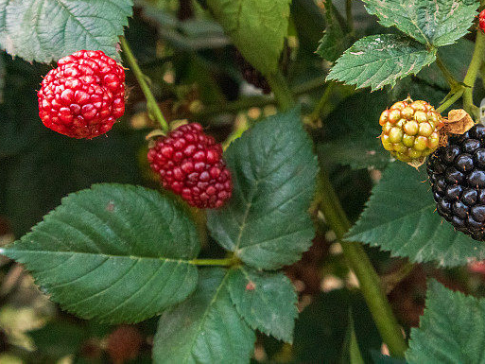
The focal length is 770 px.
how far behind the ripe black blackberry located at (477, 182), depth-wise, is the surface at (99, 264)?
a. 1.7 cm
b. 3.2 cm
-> b.
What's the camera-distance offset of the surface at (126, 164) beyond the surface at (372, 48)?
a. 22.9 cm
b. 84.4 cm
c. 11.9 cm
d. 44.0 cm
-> c.
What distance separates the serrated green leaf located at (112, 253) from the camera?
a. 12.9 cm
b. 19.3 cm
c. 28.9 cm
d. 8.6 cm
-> b.
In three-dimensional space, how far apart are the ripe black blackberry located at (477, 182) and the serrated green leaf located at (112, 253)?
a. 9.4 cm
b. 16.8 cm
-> a.
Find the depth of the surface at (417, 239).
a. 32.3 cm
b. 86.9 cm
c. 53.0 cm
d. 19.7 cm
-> d.
